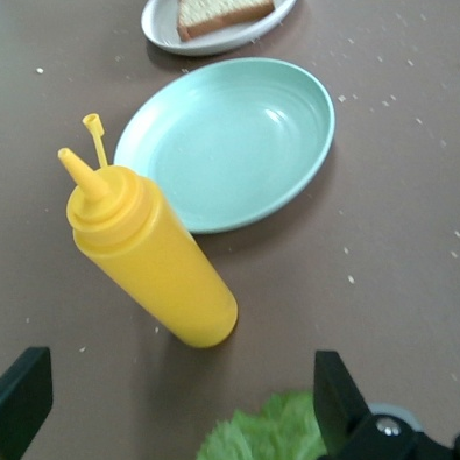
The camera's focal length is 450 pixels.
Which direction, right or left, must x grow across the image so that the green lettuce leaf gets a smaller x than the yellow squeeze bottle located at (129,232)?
left
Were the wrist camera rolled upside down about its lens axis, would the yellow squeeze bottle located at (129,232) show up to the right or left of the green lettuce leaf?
right
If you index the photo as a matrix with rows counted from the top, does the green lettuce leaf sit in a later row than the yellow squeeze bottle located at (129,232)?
yes
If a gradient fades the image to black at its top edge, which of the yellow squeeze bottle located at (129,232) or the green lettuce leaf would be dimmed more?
the yellow squeeze bottle
